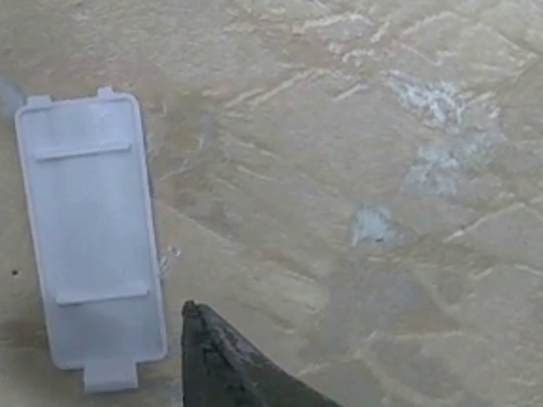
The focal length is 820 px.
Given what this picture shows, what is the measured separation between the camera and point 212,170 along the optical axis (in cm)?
16.2

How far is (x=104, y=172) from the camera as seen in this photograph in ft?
0.51

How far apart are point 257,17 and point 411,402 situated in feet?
0.29

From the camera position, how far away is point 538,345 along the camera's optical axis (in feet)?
0.60

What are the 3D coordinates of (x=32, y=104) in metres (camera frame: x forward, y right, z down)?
(0.151, -0.046, -0.019)

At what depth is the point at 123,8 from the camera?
15.1cm

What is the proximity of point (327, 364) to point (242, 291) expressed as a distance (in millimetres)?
24

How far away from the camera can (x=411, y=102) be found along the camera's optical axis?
0.17m

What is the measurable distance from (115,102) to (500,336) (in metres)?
0.09

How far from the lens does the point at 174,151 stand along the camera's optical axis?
0.524 feet

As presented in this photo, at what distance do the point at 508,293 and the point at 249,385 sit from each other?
92mm

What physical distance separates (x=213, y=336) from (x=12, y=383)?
6.7cm

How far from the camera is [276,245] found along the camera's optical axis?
0.17 meters

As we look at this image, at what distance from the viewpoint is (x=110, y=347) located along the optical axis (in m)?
0.17

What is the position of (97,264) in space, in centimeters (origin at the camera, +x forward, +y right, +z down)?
(16.1, -3.5, 1.2)

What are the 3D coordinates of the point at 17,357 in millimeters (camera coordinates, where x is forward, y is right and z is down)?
(166, -53, 32)

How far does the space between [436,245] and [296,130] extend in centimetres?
3.7

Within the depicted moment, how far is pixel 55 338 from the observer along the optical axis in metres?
0.16
